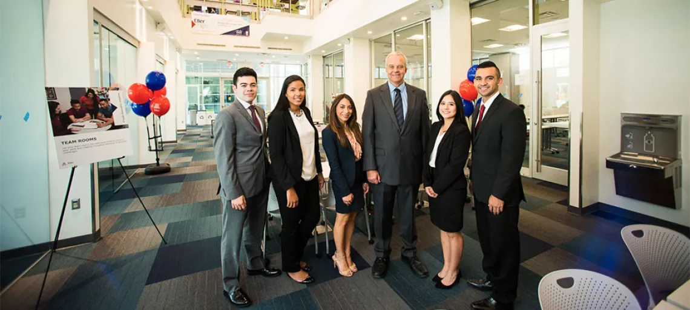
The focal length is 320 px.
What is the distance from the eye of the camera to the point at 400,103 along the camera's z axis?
2.59 meters

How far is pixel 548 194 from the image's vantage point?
492cm

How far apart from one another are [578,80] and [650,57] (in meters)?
0.73

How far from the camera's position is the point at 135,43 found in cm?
639

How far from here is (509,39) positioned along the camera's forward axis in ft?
25.3

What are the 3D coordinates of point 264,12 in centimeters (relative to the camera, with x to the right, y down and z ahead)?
(-296, -522, 1181)

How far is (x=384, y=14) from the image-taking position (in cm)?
684

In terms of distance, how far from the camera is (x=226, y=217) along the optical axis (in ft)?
7.54

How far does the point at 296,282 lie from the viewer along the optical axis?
8.50ft

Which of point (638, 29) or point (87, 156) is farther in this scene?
point (638, 29)

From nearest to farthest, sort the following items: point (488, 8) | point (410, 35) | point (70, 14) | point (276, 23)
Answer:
point (70, 14)
point (488, 8)
point (410, 35)
point (276, 23)

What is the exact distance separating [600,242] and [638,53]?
2277 millimetres

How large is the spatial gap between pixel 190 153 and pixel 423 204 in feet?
23.5

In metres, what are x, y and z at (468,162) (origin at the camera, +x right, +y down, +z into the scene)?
(1.70, 0.11, 4.41)

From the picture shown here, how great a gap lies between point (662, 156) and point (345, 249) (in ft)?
12.2

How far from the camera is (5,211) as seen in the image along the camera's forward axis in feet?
8.91

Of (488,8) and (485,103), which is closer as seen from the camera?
(485,103)

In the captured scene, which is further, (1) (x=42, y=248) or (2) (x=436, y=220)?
(1) (x=42, y=248)

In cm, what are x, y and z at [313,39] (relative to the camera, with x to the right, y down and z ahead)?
(-114, -422, 1175)

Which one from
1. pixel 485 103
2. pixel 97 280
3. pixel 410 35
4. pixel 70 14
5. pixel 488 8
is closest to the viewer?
pixel 485 103

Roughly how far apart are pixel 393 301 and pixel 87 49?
12.2ft

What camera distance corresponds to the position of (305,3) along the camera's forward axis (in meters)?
12.2

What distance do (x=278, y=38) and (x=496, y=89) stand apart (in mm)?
11648
